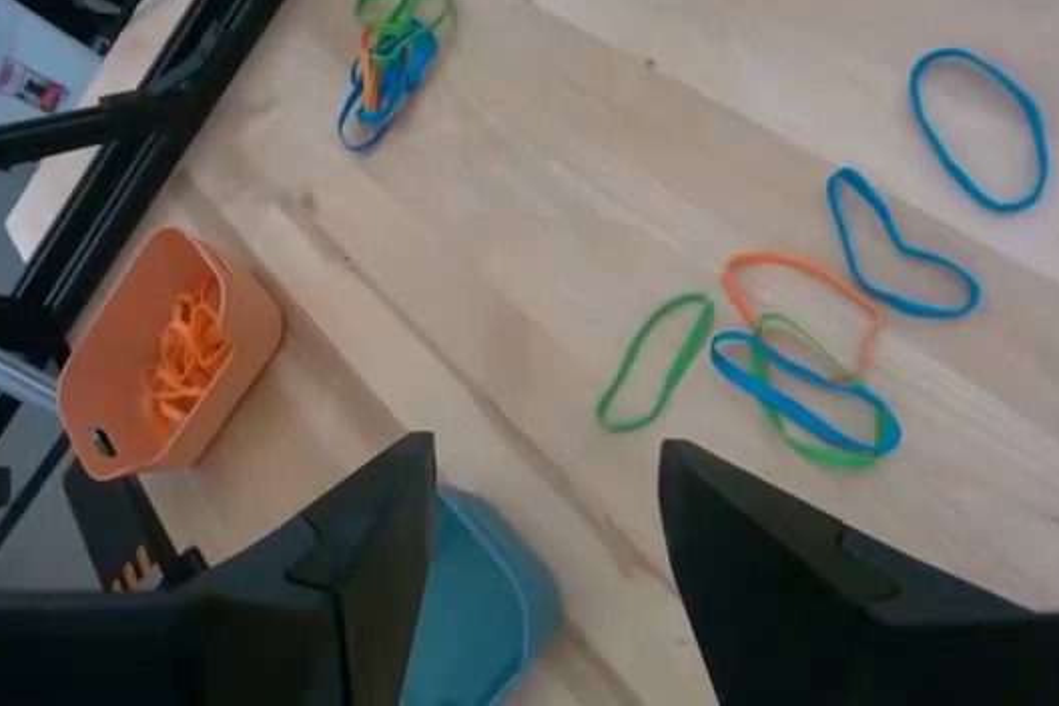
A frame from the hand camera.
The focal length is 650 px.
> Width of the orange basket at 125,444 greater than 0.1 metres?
yep
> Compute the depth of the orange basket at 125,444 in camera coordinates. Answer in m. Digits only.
0.435
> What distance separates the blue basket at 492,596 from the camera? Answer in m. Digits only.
0.322
